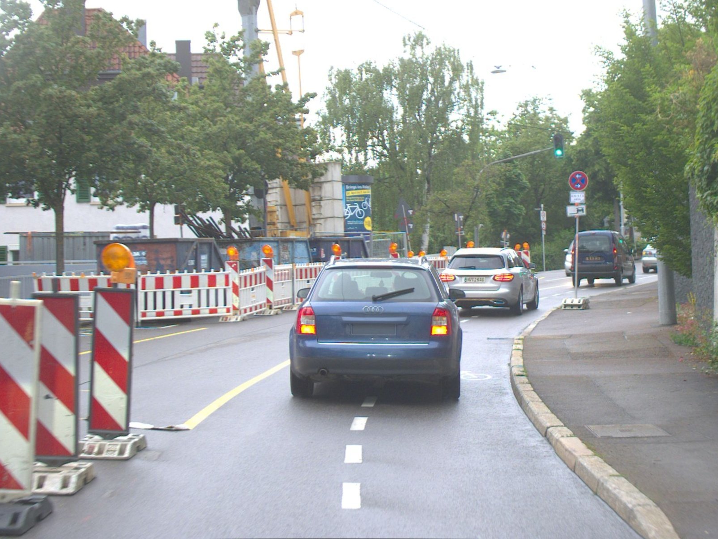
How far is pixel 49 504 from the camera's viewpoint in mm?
8826

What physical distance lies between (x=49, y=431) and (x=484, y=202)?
5627 cm

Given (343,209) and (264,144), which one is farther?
(343,209)

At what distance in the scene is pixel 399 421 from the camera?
1398 cm

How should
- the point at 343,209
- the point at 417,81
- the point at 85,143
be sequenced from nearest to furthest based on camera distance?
the point at 85,143 < the point at 343,209 < the point at 417,81

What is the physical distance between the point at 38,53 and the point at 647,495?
25760 millimetres

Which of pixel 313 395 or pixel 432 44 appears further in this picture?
pixel 432 44

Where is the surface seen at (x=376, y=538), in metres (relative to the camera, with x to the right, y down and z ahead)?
(0.09, 1.44, 8.27)

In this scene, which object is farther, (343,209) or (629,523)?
(343,209)

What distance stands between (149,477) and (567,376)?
8075 millimetres

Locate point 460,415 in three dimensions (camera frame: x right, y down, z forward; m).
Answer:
(0.96, 1.37, 14.53)

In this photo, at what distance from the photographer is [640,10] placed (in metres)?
23.6

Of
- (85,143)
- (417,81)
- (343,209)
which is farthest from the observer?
(417,81)

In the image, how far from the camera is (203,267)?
32089 mm

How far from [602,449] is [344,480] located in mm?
1917

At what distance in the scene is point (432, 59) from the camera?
75517 millimetres

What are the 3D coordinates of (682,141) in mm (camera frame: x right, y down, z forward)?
(4556, -1792, 21751)

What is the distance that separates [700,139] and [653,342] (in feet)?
12.7

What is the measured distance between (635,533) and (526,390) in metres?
7.58

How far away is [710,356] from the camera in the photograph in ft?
63.7

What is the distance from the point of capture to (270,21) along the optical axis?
1948 inches

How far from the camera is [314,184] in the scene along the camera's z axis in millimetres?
45572

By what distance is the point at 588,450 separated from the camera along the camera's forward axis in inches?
437
